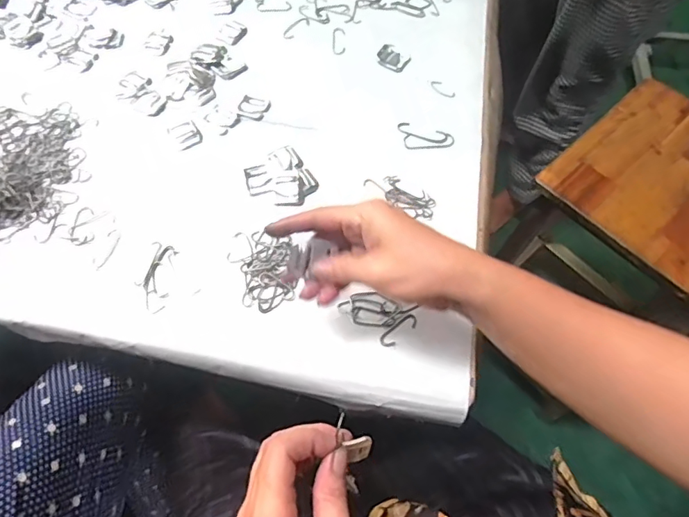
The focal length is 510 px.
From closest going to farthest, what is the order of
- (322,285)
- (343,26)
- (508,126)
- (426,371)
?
1. (322,285)
2. (426,371)
3. (343,26)
4. (508,126)

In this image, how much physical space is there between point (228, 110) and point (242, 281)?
0.668 feet

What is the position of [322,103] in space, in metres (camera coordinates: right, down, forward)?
(-0.025, -0.171, 0.552)

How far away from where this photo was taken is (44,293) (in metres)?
0.45

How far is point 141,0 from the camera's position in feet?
2.06

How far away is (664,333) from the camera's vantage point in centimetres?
32.5

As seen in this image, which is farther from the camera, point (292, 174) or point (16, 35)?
point (16, 35)

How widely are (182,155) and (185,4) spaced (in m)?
0.24

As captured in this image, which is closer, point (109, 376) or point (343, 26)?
point (109, 376)

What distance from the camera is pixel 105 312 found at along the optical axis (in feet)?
1.45

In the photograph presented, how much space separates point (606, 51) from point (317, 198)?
2.241 ft

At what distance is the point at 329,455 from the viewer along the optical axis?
0.31 m

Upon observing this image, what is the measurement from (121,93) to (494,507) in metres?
0.54

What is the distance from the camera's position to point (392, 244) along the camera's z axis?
1.070ft

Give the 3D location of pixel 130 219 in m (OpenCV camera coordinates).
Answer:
(-0.209, -0.038, 0.483)

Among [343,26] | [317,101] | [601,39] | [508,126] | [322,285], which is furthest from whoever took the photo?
[508,126]

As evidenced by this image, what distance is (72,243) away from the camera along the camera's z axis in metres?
0.47

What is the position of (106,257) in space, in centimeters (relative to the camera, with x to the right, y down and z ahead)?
(-22.2, -0.1, 46.4)

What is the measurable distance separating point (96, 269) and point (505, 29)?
0.95 m

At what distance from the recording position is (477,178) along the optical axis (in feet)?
1.67

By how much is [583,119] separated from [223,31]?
0.77 m

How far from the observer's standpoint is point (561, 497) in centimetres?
39.1
